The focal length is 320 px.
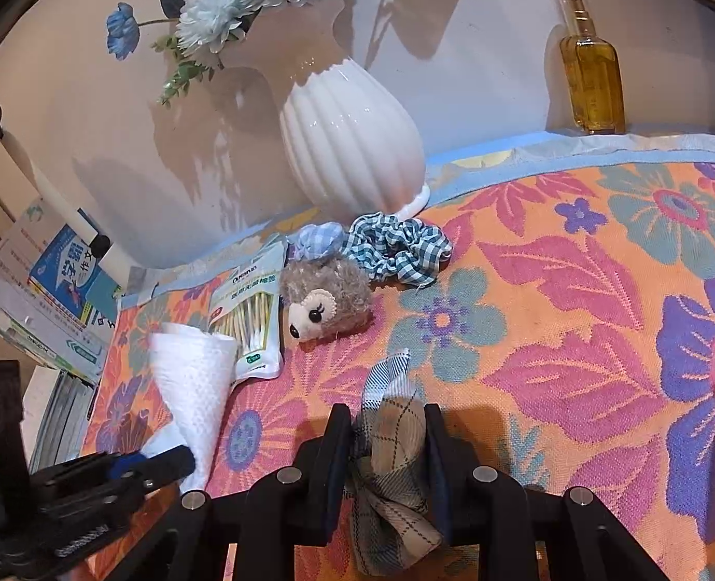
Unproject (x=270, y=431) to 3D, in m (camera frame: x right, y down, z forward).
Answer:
(-0.048, 0.073, 0.153)

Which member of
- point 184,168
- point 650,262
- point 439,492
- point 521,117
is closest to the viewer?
point 439,492

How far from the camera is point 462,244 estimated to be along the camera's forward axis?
174mm

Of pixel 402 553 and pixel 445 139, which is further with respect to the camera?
pixel 445 139

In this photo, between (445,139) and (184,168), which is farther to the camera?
(184,168)

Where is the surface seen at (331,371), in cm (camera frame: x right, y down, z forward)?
(-1.4, 4.1, 16.1)

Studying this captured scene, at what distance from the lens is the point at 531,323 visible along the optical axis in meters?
0.125

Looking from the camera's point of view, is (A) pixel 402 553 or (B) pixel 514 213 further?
(B) pixel 514 213

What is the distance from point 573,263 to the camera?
0.429 ft

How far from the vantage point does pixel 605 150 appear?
0.175 meters

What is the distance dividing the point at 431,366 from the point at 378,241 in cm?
7.8

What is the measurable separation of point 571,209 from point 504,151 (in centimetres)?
11.5

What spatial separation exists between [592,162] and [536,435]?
19.5 centimetres

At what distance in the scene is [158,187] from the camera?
356mm

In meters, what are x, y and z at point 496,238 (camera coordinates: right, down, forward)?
(0.076, -0.030, 0.164)

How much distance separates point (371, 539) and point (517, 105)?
0.333m

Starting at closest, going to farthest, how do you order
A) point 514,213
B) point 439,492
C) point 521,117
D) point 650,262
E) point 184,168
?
point 439,492, point 650,262, point 514,213, point 521,117, point 184,168

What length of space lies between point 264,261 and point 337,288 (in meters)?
0.137

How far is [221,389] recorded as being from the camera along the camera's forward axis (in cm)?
17.0

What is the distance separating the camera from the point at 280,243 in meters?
0.278

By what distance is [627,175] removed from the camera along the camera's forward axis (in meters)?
0.144

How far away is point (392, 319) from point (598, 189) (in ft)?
0.499

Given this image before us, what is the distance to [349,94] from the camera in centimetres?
16.6
